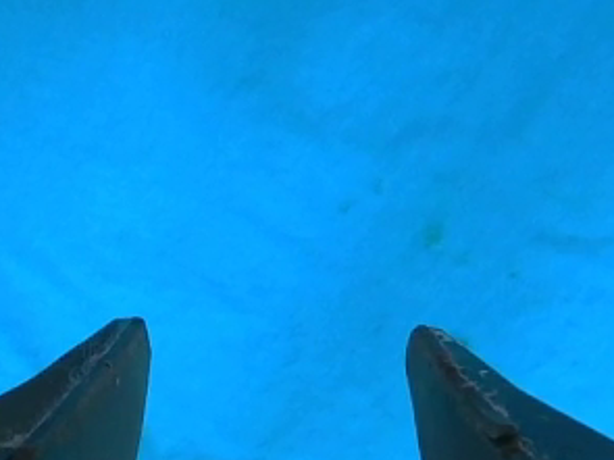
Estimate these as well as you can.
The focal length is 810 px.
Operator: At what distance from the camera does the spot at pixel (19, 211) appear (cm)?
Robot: About 23.5 centimeters
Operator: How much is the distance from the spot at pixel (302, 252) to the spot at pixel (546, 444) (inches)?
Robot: About 6.6 inches
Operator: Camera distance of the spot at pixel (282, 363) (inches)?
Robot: About 10.8 inches
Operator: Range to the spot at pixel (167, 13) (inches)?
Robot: About 8.4 inches
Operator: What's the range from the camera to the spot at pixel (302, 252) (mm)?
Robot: About 254 millimeters
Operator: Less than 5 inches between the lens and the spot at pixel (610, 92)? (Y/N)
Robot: N
